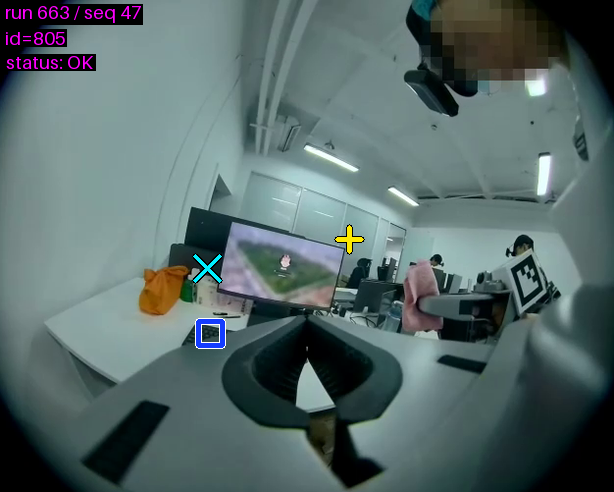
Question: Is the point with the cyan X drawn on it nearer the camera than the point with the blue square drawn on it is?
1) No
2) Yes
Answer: 1

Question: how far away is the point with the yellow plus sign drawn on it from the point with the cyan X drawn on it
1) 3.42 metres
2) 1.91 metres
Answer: 1

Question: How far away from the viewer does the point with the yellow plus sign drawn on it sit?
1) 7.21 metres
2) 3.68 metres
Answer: 2

